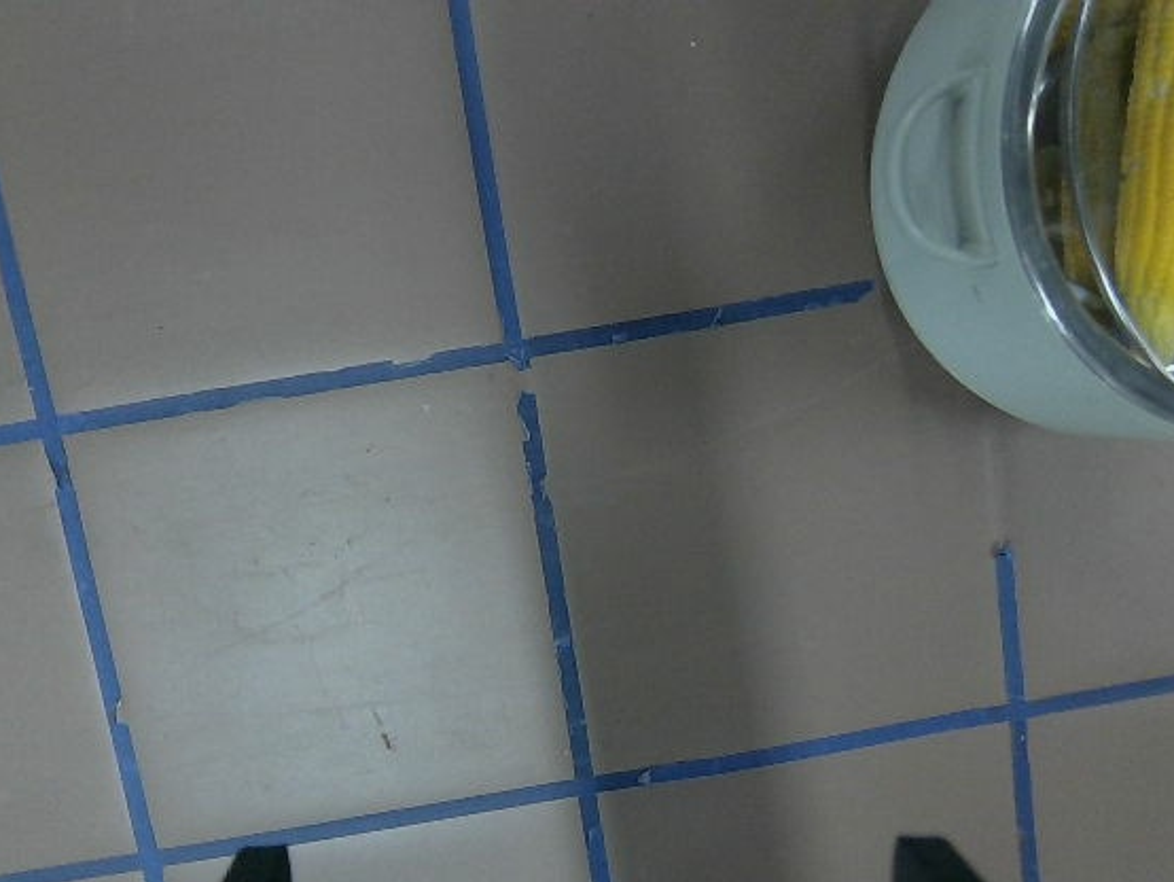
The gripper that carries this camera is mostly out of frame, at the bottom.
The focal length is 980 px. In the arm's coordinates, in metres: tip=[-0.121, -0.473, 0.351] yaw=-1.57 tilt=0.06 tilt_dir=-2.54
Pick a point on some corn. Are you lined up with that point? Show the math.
Corn: pixel (1149, 168)
Spot straight below the gripper: (510, 519)
Gap right in the picture ~ 0.239 m
Gap up in the picture ~ 0.153 m
Picture right, in the arm's axes = (cos(yaw), sin(yaw)) = (cos(-1.57), sin(-1.57)) = (0.001, -1.000)
Picture up, in the arm's axes = (-sin(yaw), cos(yaw)) = (1.000, 0.001)
Move = gap right * picture right + gap up * picture up = 0.239 * (0.001, -1.000) + 0.153 * (1.000, 0.001) = (0.153, -0.239) m
Target = tip + move = (-0.121, -0.473) + (0.153, -0.239) = (0.032, -0.712) m
Distance to move = sqrt(0.153**2 + (-0.239)**2) = 0.284 m
Lined up (within 0.02 m)? 0.284 >= 0.02, so no
